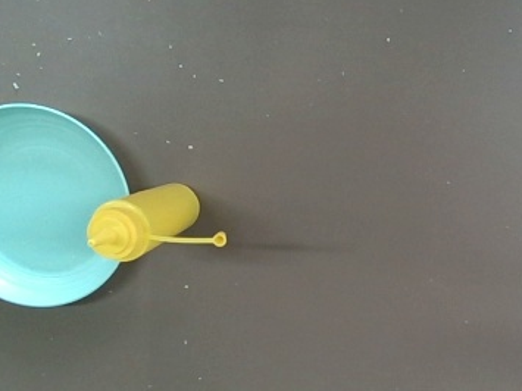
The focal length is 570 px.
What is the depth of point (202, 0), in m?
0.53
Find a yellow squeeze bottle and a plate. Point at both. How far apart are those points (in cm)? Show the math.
Yellow squeeze bottle: pixel (127, 227), depth ≈ 42.1 cm
Plate: pixel (22, 175), depth ≈ 56.1 cm
Gap in the image plane ≈ 16.7 cm
Depth gap = 56.1 − 42.1 = 14.0 cm
Distance = √(gap in the image plane² + depth gap²) = √(16.7² + 14.0²) = 21.8 cm
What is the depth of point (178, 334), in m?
0.59
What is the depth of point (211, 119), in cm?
55.1
